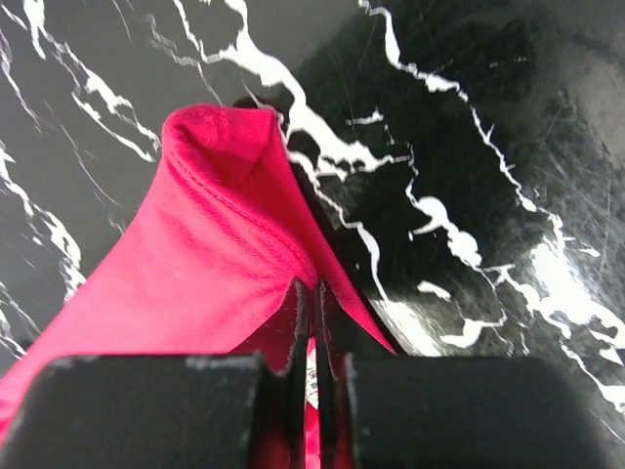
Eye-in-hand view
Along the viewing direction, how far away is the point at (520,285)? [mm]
around 124 millimetres

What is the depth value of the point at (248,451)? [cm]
around 3.3 centimetres

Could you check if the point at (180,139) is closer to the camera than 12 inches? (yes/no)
yes

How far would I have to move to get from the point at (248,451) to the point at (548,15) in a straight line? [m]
around 0.116 metres

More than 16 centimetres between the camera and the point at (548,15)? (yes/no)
no

